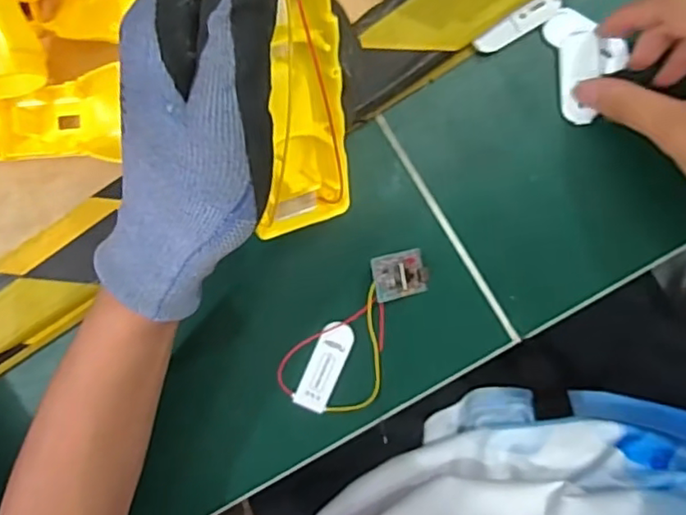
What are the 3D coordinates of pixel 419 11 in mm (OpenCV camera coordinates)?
(40, -133, 350)

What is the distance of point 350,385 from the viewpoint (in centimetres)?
37.9

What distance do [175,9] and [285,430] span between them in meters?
0.270

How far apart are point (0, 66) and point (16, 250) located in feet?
0.352

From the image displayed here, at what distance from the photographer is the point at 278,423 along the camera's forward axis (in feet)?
1.264

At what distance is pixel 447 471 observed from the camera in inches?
17.69

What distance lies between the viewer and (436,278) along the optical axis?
14.86 inches

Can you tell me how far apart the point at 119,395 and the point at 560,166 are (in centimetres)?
27.6

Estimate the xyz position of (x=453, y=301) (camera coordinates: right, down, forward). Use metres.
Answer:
(0.065, 0.027, 0.380)

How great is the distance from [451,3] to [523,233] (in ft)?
0.444

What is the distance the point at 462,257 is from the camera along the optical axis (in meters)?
0.377

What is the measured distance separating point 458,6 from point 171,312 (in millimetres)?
234

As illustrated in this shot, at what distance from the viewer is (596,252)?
38.2 cm

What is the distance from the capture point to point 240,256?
373 millimetres

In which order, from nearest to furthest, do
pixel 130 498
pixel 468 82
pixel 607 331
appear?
1. pixel 130 498
2. pixel 468 82
3. pixel 607 331

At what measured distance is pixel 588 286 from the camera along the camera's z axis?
0.383 m

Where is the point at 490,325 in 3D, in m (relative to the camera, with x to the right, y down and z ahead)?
(0.087, 0.042, 0.382)

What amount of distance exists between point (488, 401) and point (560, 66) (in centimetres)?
24.4

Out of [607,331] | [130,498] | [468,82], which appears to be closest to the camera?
[130,498]

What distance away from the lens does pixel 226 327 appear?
378mm

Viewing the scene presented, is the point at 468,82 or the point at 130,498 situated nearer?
the point at 130,498

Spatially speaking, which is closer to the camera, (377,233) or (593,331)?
(377,233)

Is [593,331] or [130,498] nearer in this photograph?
[130,498]
